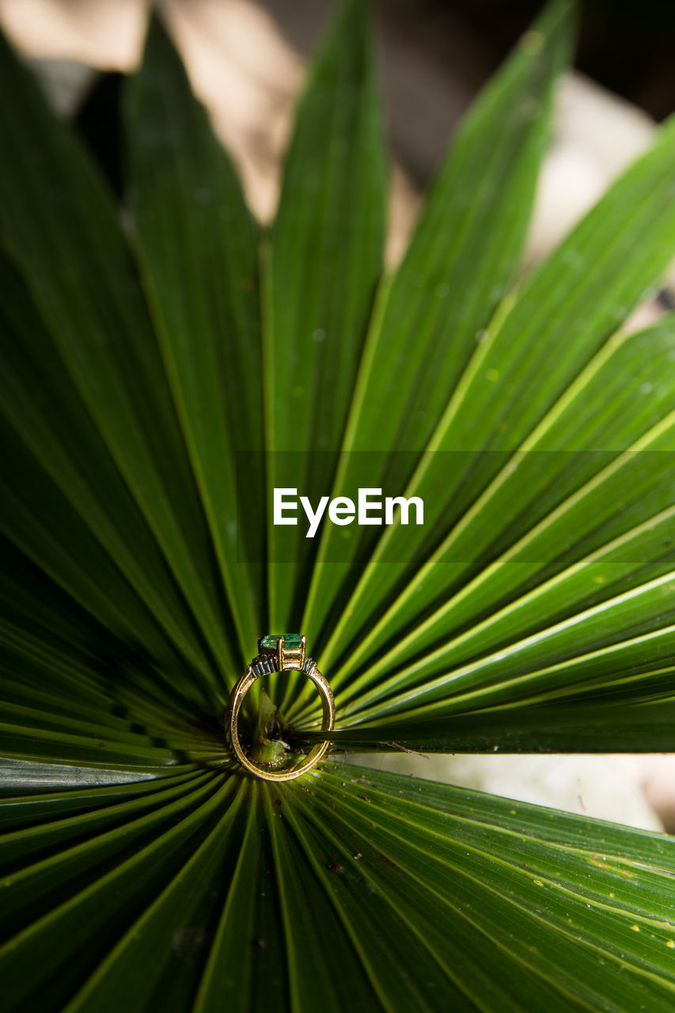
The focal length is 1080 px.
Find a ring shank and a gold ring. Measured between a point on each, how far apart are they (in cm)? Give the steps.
Ring shank: at (313, 751), depth ≈ 20.0 cm
Gold ring: at (264, 665), depth ≈ 19.8 cm
Gap in the image plane ≈ 1.8 cm
Depth gap = 20.0 − 19.8 = 0.2 cm
Total distance = √(gap in the image plane² + depth gap²) = √(1.8² + 0.2²) = 1.8 cm
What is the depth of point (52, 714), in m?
0.194
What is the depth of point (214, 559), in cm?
22.6
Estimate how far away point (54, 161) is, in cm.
22.0
